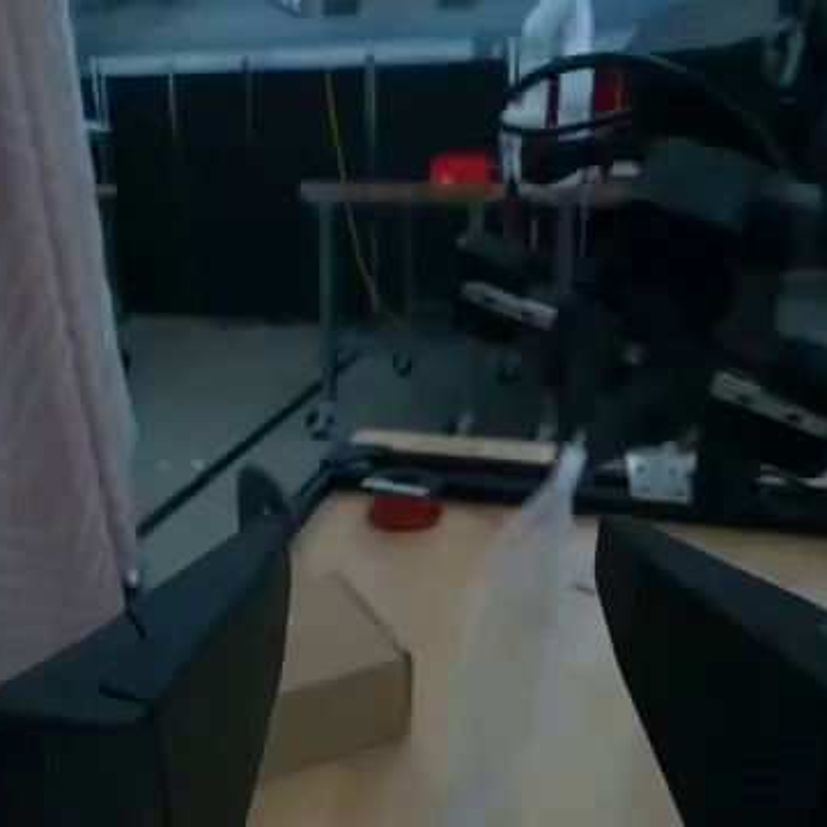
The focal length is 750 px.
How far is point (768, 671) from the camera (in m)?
0.067
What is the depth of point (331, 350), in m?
2.971
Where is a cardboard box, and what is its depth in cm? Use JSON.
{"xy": [341, 710], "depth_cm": 38.1}
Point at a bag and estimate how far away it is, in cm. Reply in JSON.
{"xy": [536, 540], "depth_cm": 28.0}
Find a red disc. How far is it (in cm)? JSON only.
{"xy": [398, 513], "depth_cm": 64.4}
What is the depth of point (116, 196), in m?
4.843
